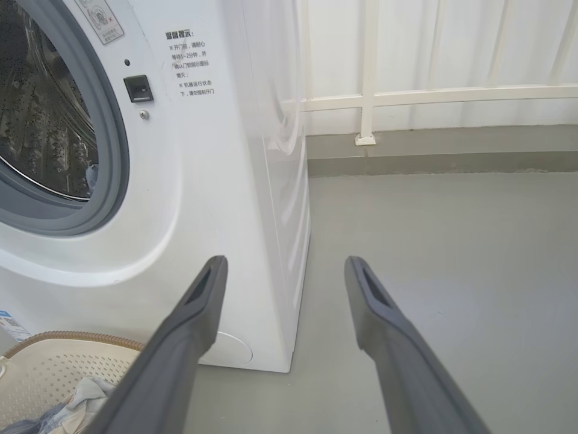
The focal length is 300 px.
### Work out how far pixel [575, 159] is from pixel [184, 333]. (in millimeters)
About 1274 mm, straight-line.

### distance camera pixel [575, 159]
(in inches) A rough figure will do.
37 in, roughly.

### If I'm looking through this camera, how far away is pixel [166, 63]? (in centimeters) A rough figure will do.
21 cm from the camera.

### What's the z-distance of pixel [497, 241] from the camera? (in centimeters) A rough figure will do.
Roughly 71 cm.

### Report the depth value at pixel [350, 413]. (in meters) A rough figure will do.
Depth: 0.43 m.

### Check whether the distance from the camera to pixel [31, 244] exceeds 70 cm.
No

